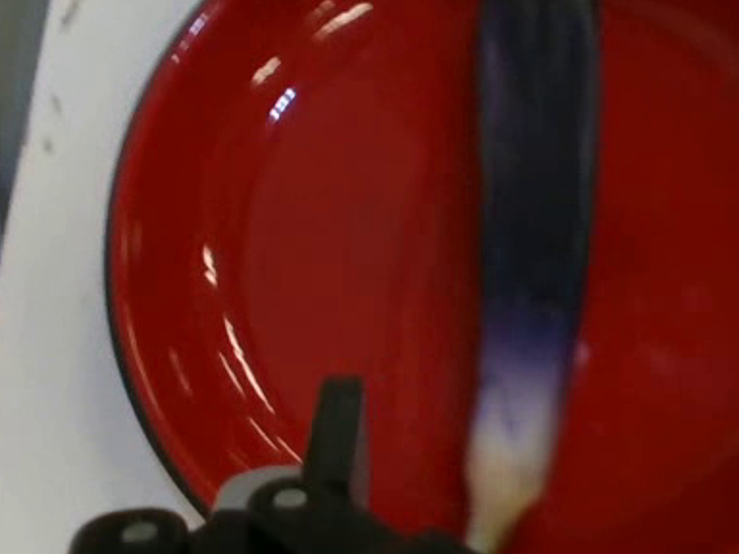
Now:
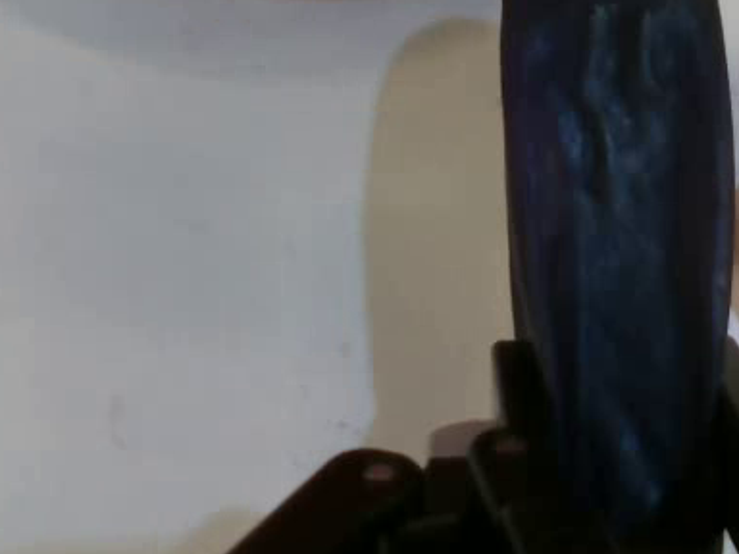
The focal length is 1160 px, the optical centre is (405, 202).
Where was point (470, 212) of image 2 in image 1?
out of view
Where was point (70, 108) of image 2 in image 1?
out of view
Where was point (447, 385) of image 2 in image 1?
out of view
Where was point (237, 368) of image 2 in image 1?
out of view
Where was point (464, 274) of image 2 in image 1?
out of view
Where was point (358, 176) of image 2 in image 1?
out of view
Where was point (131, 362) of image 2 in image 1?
out of view
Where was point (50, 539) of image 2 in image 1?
out of view
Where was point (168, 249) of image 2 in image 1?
out of view
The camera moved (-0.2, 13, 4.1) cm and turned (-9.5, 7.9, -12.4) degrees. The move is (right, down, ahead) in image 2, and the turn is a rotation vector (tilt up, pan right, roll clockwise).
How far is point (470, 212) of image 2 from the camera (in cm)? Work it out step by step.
Same point in image 1: out of view, so can't triangulate
Estimated depth ≈ 29.2 cm
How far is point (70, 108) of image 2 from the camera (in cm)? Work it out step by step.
Same point in image 1: out of view, so can't triangulate
Estimated depth ≈ 30.0 cm
